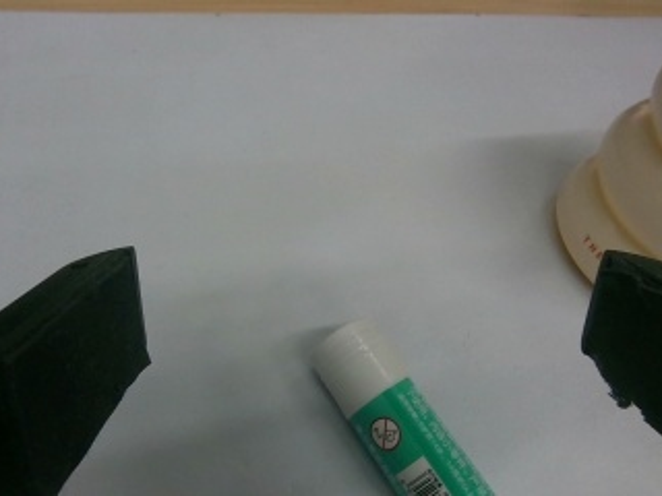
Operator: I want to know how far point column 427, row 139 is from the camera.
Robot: 25.6 centimeters
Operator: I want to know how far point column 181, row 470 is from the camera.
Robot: 14.3 centimeters
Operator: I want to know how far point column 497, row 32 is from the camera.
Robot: 34.0 centimeters
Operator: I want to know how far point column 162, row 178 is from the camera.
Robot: 20.7 centimeters
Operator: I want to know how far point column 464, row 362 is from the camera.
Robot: 18.3 centimeters
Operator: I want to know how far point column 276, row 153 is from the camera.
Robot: 22.9 centimeters
